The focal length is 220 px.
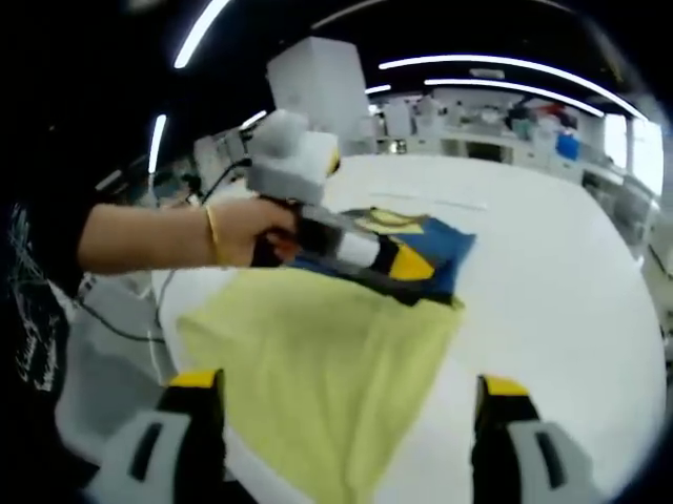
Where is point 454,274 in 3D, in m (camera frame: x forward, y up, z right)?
(0.246, -0.006, 0.133)

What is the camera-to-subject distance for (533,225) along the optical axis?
318 millimetres

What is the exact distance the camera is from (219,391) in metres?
0.082

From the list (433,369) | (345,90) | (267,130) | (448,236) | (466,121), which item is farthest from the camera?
(466,121)

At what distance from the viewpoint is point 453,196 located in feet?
1.538

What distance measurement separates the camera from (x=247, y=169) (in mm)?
151

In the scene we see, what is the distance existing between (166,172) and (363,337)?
5.709m

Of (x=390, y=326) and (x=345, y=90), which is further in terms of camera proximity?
(x=345, y=90)

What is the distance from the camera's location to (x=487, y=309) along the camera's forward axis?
0.209 m

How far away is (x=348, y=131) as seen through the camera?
7.741 feet

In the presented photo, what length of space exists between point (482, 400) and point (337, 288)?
0.230m

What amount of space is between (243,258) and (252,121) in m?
5.765

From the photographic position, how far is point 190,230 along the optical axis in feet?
0.451

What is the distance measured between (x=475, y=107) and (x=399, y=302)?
605.0 cm

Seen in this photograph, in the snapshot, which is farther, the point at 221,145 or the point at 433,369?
the point at 221,145

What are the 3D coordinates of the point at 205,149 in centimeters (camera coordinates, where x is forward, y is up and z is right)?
(384.3, 280.8, -326.8)

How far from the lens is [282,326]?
0.253m
